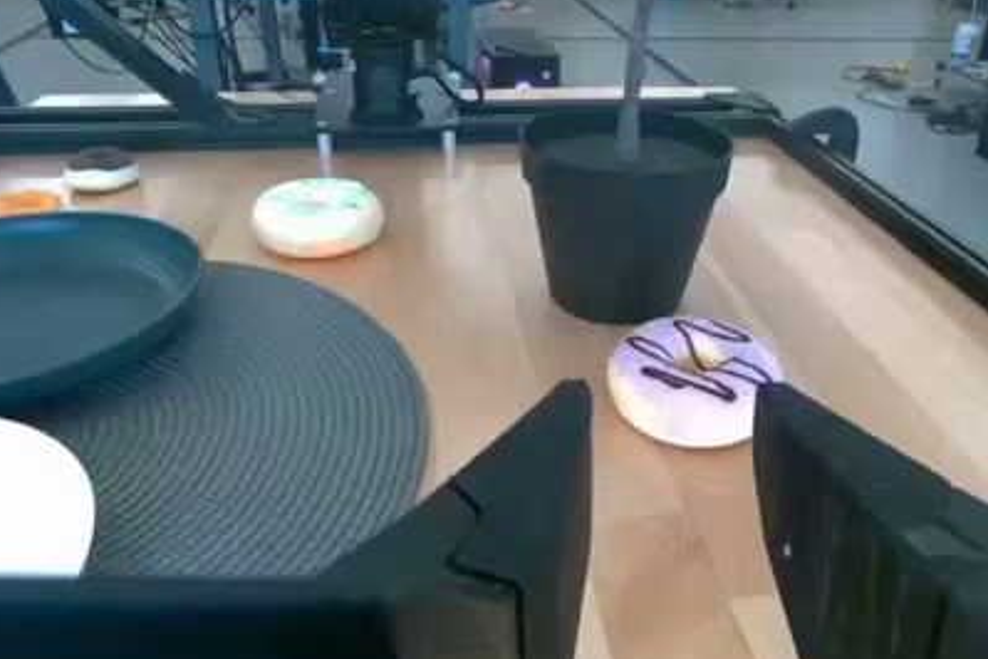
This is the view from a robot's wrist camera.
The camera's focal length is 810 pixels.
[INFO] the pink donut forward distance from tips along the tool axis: 9.7 inches
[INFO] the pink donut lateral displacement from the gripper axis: Right 1.3 inches
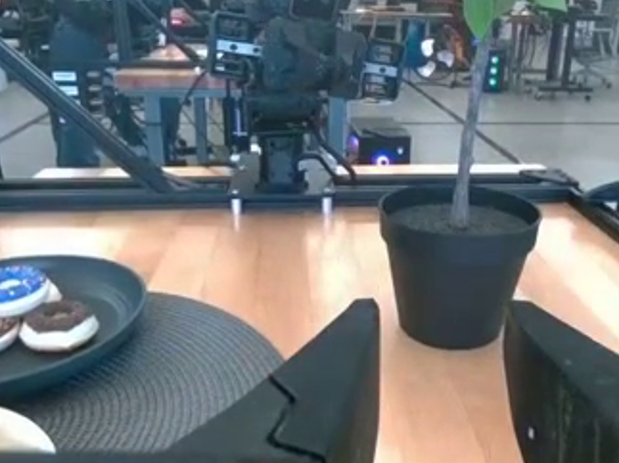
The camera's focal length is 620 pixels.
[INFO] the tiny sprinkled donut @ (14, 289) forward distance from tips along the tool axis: 12.4 inches
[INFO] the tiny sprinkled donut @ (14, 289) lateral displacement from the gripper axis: Left 10.9 inches
